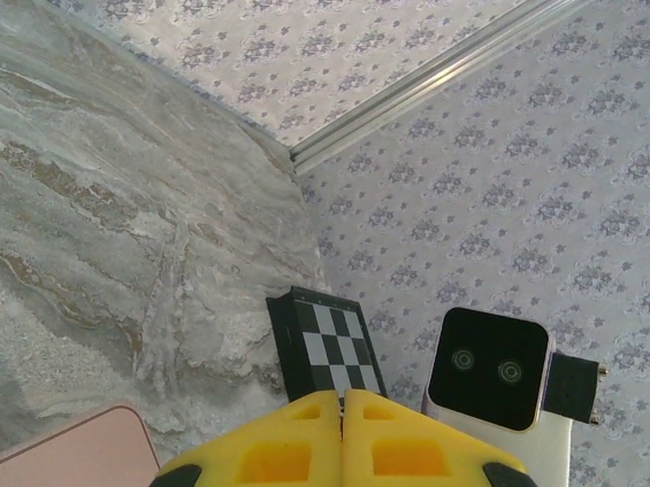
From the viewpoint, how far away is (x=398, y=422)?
0.244ft

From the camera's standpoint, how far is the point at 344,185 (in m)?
0.862

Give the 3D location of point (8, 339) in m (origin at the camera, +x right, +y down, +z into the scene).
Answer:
(-0.208, 0.063, 0.297)

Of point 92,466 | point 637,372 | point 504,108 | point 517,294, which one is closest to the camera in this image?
point 92,466

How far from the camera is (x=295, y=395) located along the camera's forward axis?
0.512 m

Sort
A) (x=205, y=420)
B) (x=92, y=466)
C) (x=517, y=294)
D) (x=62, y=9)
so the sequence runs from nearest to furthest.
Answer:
(x=92, y=466)
(x=205, y=420)
(x=62, y=9)
(x=517, y=294)

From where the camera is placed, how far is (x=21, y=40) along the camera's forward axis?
41.5 centimetres

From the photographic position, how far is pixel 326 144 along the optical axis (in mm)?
871

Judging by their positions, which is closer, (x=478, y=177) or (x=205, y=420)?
(x=205, y=420)

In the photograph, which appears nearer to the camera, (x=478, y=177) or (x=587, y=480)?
(x=587, y=480)

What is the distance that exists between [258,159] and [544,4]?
0.515 metres

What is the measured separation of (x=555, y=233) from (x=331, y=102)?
43.1 cm

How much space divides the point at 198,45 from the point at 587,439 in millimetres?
747

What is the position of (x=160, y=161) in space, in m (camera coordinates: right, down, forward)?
(-0.185, -0.093, 0.511)

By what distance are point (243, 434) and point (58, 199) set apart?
0.374 meters

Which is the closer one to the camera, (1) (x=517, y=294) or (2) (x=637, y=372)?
(2) (x=637, y=372)

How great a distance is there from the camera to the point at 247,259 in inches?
22.54

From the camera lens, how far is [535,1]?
707 mm

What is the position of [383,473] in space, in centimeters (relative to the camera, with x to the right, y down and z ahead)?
(0.9, 3.5, 6.8)

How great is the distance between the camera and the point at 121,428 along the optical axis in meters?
0.243

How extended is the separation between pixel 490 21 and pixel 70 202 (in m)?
0.686

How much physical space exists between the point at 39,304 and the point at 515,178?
2.132ft

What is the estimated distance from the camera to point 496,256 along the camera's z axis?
70.0cm
